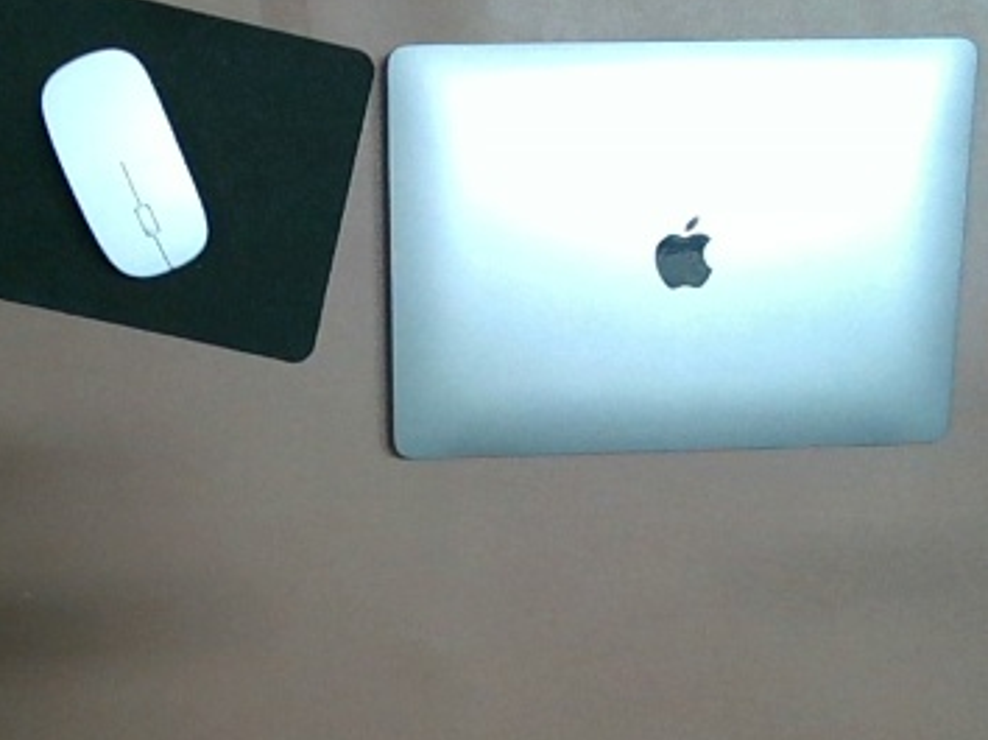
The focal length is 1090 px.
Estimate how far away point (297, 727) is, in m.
0.612
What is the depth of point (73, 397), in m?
0.574
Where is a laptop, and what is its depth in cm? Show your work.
Location: (668, 244)
Endpoints: (392, 252), (962, 244)
Size in pixels = √((962 - 392)² + (252 - 244)²) = 570 px
Real size ≈ 30.2 cm
Depth = focal length × real size / size in pixels = 1090 × 30.2 / 570 = 57.8 cm
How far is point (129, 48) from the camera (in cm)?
54.1
